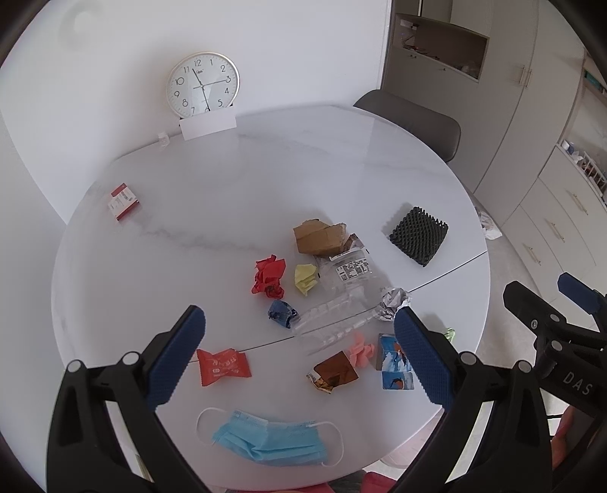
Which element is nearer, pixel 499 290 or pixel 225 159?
pixel 225 159

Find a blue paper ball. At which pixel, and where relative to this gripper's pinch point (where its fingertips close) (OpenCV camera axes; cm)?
(282, 313), offset (-2.5, 6.2, 20.3)

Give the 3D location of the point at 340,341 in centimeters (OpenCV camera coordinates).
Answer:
(6.3, 14.4, 33.5)

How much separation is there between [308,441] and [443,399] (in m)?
0.277

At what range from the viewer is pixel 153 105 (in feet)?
1.927

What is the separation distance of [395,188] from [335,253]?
268 mm

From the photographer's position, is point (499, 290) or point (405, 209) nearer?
point (405, 209)

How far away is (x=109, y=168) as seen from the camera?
632mm

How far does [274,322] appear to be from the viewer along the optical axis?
1.159ft

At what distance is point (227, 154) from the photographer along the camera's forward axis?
615mm

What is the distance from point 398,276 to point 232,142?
0.600 metres

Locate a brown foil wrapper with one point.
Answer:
(334, 372)

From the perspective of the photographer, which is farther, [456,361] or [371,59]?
[371,59]

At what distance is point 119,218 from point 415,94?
8.439 feet

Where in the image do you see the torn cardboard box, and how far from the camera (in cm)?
(319,237), 39.1 cm

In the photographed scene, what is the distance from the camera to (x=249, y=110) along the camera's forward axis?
29.87 inches

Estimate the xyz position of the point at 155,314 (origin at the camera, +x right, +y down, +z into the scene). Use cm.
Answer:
(-25.7, 12.0, 35.0)

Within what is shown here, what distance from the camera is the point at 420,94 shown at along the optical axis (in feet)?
5.667

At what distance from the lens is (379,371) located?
1.002 ft

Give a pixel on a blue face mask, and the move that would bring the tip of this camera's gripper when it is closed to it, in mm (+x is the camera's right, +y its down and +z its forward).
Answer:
(271, 442), offset (-35, 216, 91)

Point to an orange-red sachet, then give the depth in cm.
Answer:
(222, 367), 28.8 cm

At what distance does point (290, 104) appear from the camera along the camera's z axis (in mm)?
795

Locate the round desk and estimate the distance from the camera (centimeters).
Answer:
(235,190), 52.5 centimeters
